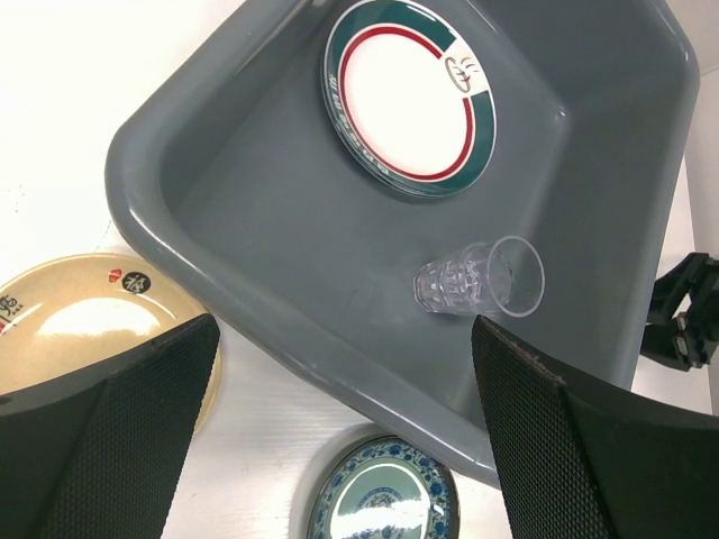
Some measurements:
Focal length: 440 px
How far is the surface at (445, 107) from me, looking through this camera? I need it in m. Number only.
0.466
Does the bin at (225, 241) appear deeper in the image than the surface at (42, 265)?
yes
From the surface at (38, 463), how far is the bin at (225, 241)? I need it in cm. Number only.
28.6
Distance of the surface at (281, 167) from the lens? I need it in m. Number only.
0.373
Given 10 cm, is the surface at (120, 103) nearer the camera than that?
no
